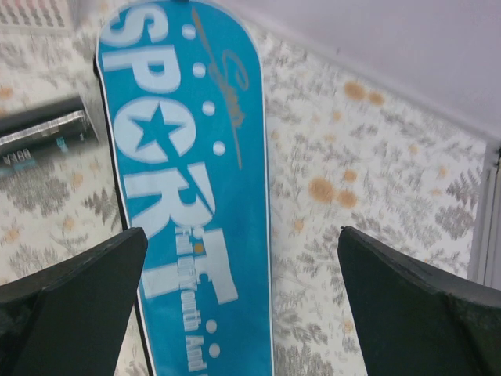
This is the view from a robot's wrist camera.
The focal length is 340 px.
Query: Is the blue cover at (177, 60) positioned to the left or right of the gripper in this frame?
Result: left
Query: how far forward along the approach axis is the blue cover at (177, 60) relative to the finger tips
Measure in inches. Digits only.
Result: 14.7
